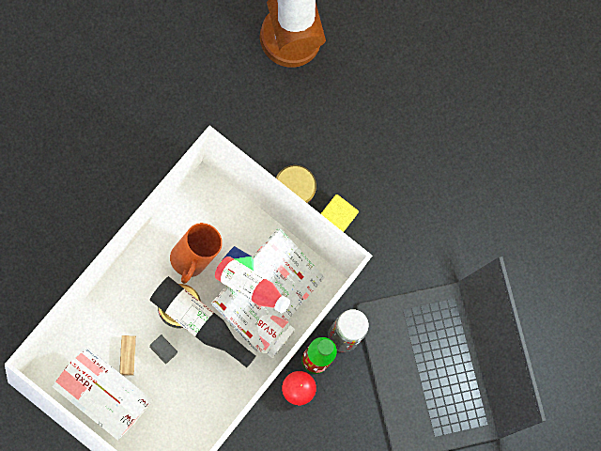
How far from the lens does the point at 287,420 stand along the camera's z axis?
359.0 cm

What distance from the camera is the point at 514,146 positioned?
3787 mm

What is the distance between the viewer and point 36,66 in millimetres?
3698

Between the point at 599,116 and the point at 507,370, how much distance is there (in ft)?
2.064

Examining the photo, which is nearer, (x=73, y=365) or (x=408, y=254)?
(x=73, y=365)

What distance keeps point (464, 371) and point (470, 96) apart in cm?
58.5

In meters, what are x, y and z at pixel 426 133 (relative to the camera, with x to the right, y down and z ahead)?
(0.262, -0.190, 3.769)

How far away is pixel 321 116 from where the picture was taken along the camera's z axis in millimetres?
3749

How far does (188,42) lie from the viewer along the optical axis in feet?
12.305

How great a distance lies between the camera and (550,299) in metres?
3.718

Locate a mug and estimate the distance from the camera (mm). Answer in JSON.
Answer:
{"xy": [195, 250], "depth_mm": 3638}

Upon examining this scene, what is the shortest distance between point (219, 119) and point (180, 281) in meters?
0.349

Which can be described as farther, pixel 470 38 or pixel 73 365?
pixel 470 38

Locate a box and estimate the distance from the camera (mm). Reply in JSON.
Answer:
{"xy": [101, 393], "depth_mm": 3443}

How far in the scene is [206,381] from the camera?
3.586m

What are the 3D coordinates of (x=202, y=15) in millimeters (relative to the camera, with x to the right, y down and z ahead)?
(-204, -436, 3769)

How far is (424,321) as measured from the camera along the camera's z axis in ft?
12.007

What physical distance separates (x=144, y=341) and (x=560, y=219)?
89.8 cm
